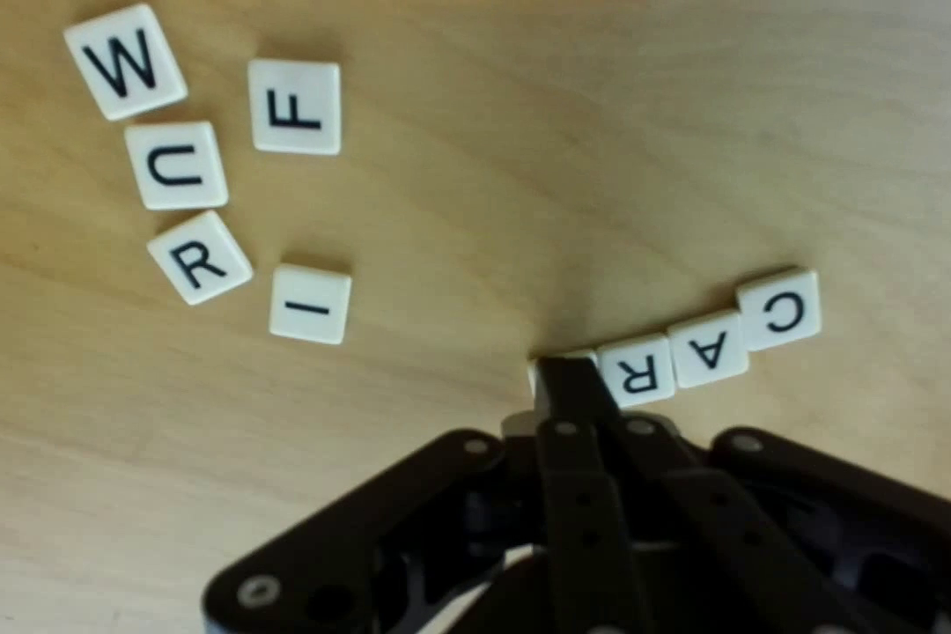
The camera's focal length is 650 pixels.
<question>Before I do anything, I need to know how wide the handiest letter block at (779, 300) is.</question>
<answer>roughly 1.9 centimeters</answer>
<question>Let me know the depth of the tile at (196, 252).</question>
<answer>roughly 15.4 centimeters</answer>
